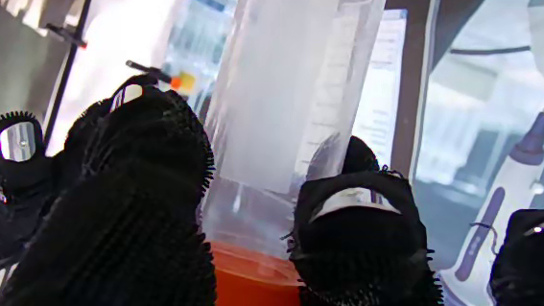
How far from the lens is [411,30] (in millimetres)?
811

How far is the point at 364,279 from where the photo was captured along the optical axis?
8.5 cm

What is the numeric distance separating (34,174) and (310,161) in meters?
0.105

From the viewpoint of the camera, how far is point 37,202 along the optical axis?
0.181 m

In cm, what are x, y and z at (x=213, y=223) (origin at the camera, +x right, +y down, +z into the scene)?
(-1.3, 1.6, 11.9)

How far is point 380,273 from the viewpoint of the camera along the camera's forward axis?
0.280 feet

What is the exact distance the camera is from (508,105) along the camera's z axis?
0.658 meters

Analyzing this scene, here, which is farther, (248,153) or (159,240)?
(248,153)

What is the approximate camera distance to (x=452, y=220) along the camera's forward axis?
66.8cm

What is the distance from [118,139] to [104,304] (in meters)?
0.037

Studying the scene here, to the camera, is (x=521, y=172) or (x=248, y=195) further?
(x=521, y=172)

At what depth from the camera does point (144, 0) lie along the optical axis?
1.331 m

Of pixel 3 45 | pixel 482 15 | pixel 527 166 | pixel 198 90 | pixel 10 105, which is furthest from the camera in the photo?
pixel 3 45

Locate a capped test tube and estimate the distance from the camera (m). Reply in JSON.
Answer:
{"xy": [304, 74], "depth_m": 0.112}

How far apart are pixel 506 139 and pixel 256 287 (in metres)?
0.623

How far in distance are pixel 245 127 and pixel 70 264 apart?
0.172 feet

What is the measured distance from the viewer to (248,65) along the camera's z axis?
0.109 meters

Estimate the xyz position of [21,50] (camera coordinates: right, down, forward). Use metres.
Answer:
(-0.860, -0.344, 1.866)
